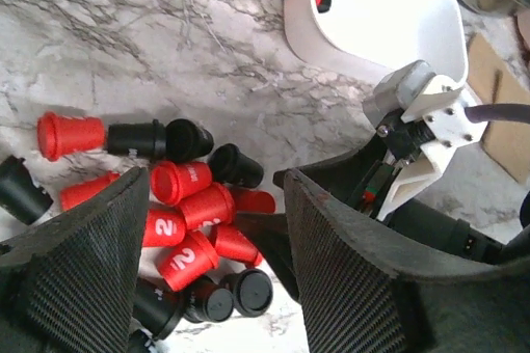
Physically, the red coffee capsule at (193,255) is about 4.3 centimetres in length.
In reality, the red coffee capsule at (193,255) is 2.8 centimetres wide.
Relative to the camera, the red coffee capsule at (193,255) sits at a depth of 31.0 centimetres.
